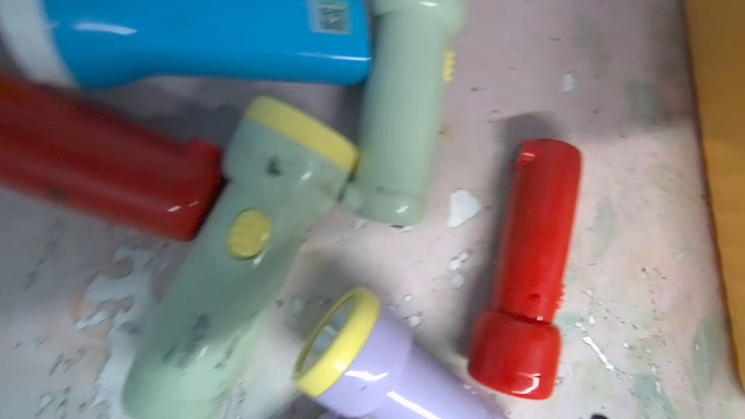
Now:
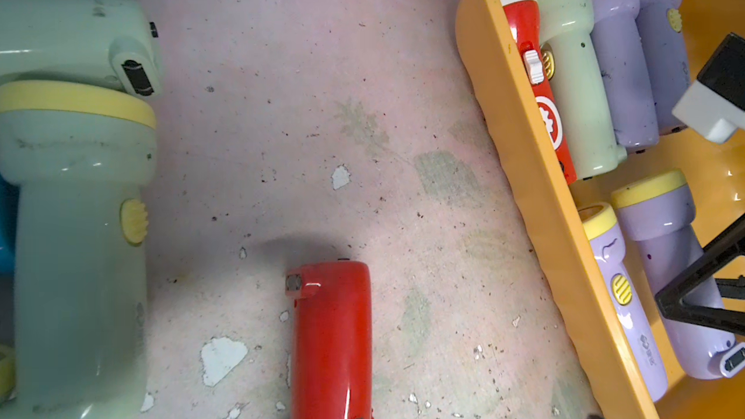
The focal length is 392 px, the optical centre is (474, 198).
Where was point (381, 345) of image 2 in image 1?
[575, 238]
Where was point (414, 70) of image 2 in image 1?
[639, 3]
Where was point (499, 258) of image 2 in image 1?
[676, 194]
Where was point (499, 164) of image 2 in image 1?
[690, 110]
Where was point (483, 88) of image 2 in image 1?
[707, 31]
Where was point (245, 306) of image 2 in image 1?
[484, 170]
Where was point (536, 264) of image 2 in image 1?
[704, 210]
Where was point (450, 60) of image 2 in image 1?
[668, 2]
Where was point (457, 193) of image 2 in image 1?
[653, 125]
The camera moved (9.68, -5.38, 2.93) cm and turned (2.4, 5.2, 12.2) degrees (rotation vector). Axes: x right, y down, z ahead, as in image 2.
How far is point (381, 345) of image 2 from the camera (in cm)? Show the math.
Match in image 1: (575, 238)
Lens distortion: small, but non-square pixels can throw off triangulation
Depth by eye ≈ 21.9 cm
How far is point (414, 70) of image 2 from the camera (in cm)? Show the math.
Match in image 1: (639, 3)
Lens distortion: small, but non-square pixels can throw off triangulation
Depth by eye ≈ 24.5 cm
